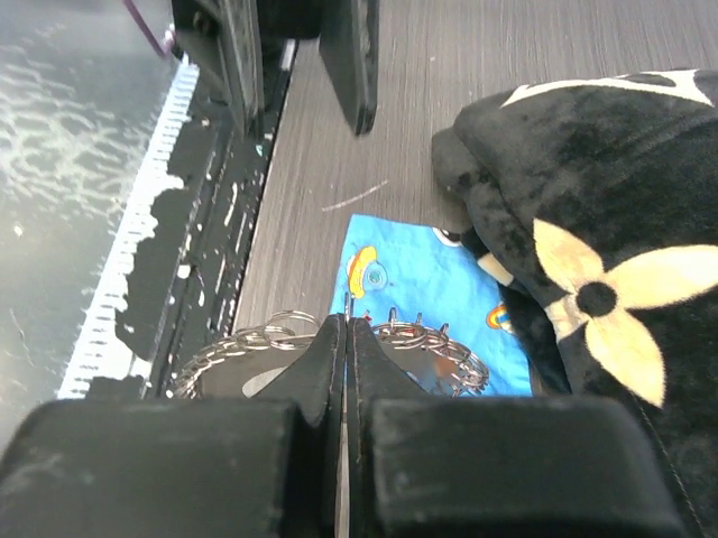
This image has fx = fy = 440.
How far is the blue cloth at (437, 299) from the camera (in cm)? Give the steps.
True size ≈ 18.7 cm
Endpoints: (343, 247), (517, 343)
Apparent size = √((517 − 343)² + (343 − 247)²) = 199 px
Distance from the camera = focal length × true size / apparent size = 440 × 18.7 / 199 = 41.3 cm
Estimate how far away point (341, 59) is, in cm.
15.4
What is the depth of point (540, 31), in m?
0.587
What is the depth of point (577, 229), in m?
0.311
